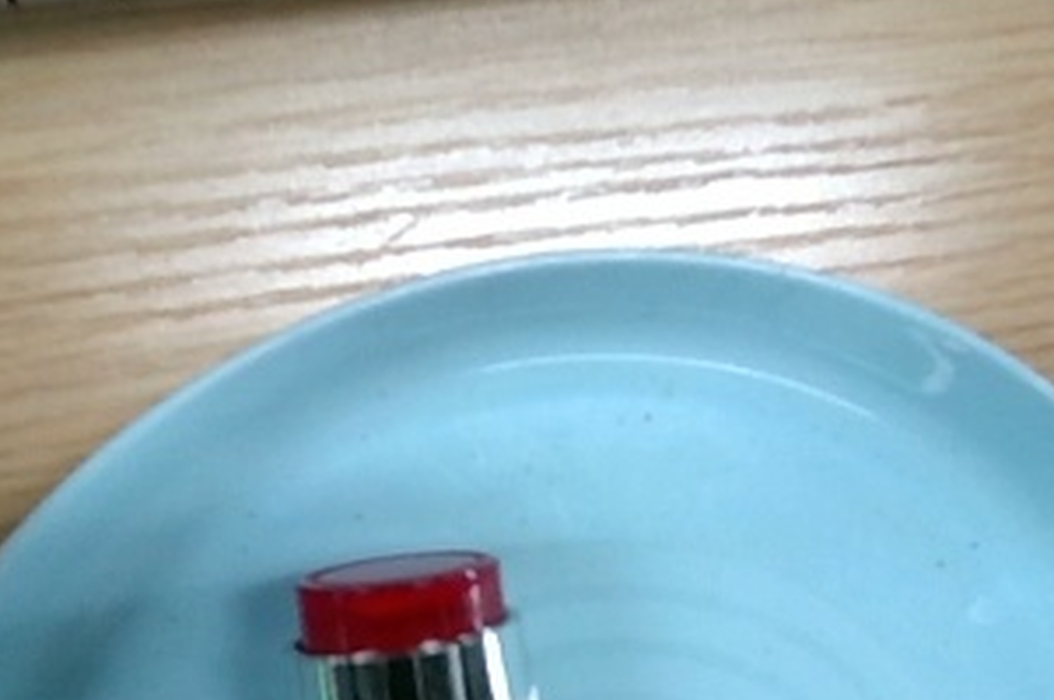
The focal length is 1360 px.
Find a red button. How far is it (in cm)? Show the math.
Position in the image: (383, 603)
Edges: (299, 614), (501, 594)
Span in the image = sqrt((501 - 299)^2 + (614 - 594)^2) = 203 px
True span ≈ 2.4 cm
Distance = focal length * true span / span in the image = 1360 * 2.4 / 203 = 16.1 cm
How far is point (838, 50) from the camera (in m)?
0.179
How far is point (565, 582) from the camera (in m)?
0.174
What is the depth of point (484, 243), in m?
0.172
